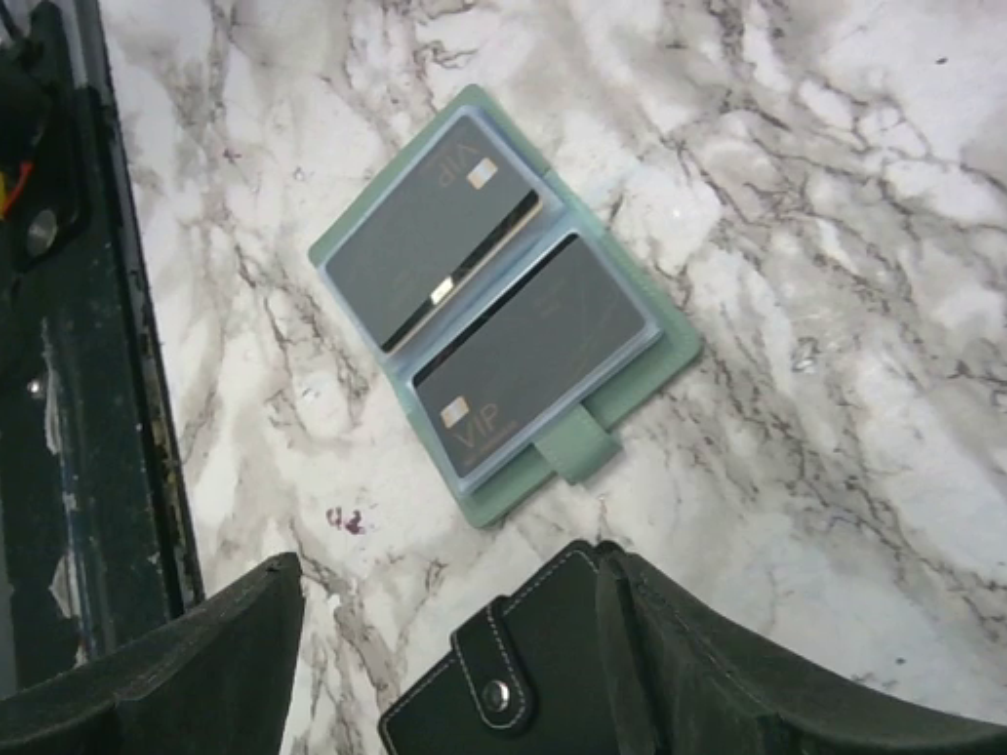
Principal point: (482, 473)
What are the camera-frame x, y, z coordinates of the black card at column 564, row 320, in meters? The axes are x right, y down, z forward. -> 0.029, -0.054, 0.269
